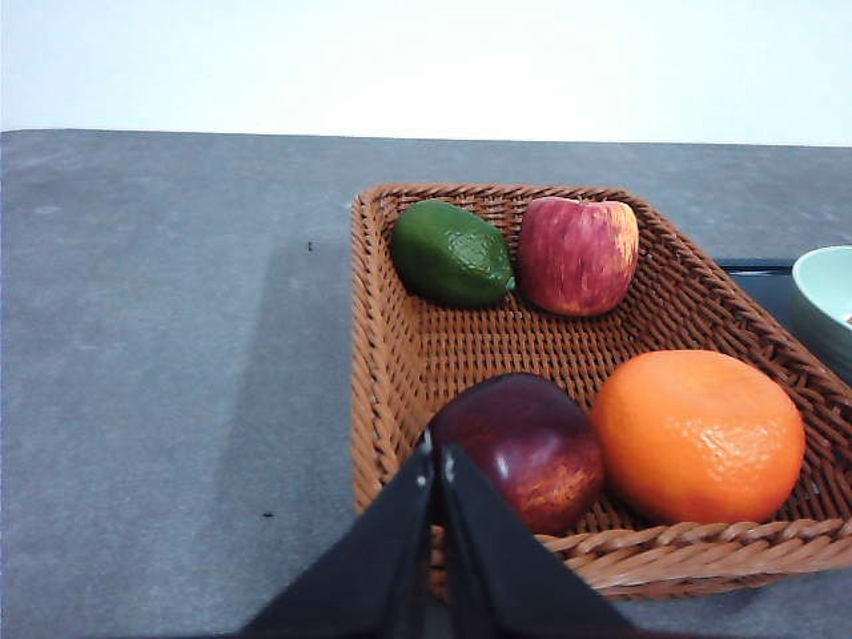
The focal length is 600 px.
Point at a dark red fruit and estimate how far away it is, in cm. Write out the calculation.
Location: (526, 446)
Edges: (470, 389), (591, 501)
Size in pixels = sqrt((591 - 470)^2 + (501 - 389)^2) = 165 px
Real size ≈ 5.7 cm
Distance = focal length * real size / size in pixels = 600 * 5.7 / 165 = 20.7 cm
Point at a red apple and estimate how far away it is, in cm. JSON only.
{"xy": [575, 254], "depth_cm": 33.5}
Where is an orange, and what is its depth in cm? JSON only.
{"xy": [695, 434], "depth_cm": 21.2}
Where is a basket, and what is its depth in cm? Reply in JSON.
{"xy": [380, 386], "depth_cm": 22.4}
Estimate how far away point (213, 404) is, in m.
0.31
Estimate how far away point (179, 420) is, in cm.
29.6
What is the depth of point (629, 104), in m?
0.72
